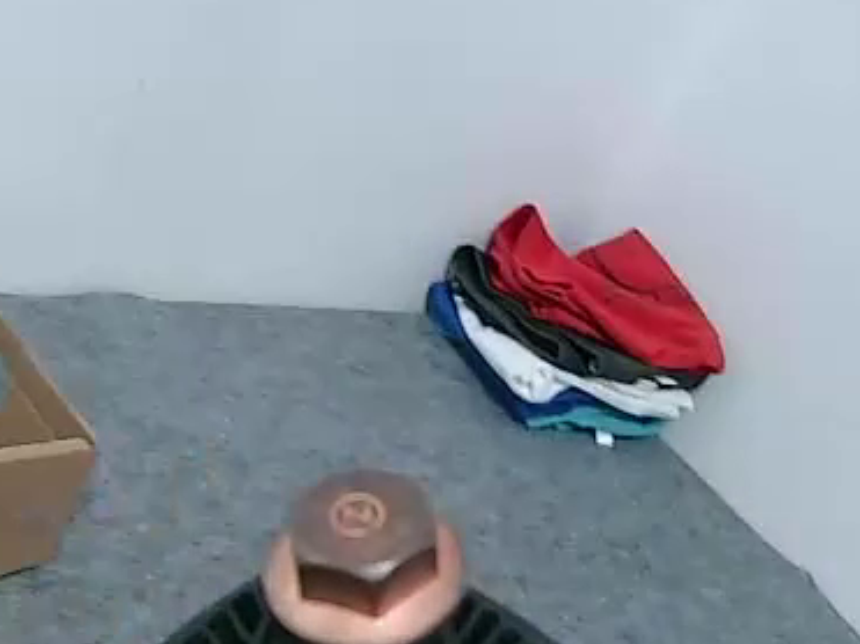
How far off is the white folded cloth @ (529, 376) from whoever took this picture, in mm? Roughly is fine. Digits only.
723
